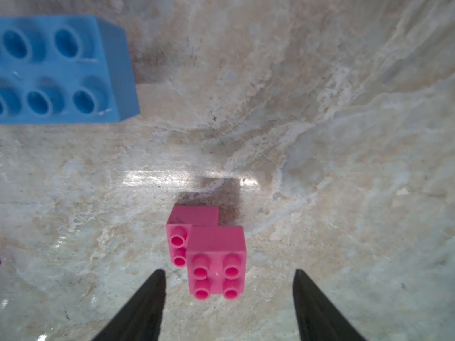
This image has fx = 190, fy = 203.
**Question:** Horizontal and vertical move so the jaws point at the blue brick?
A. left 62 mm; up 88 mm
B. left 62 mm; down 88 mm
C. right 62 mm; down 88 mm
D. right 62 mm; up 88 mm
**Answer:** A.

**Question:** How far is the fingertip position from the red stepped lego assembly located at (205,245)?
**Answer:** 21 mm

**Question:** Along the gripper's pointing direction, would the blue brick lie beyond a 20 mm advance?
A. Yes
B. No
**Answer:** B.

